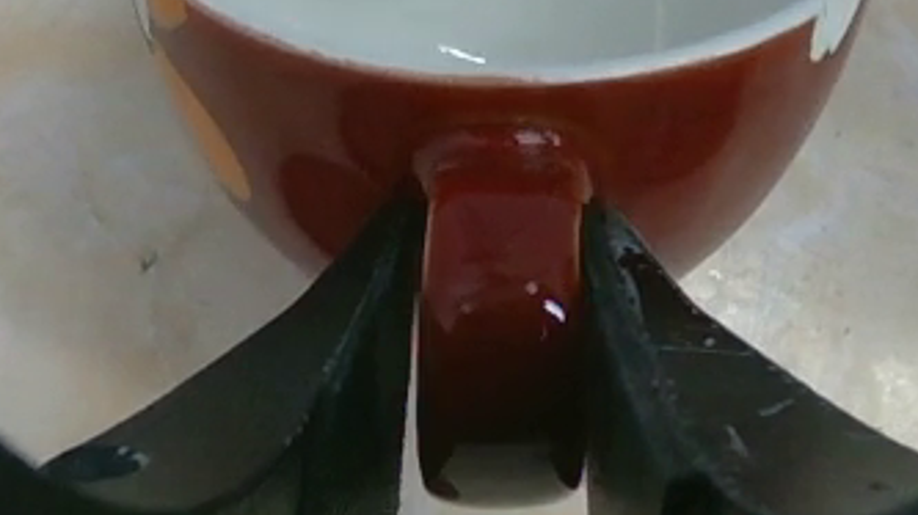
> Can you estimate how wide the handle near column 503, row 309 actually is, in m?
0.016 m.
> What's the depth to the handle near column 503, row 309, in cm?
11.3 cm.
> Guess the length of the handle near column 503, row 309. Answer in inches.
1.6 in.
